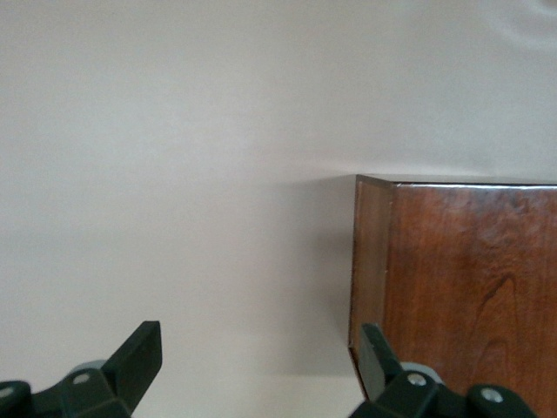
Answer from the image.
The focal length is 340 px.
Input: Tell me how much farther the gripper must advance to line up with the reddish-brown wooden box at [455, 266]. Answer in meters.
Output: The reddish-brown wooden box at [455, 266] is 0.260 meters ahead.
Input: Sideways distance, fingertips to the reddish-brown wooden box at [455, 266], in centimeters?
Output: That's 23.1 centimeters to the right.
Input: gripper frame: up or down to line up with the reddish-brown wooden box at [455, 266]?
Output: In the gripper's own frame, pointing straight at the reddish-brown wooden box at [455, 266] requires the gripper to move down.
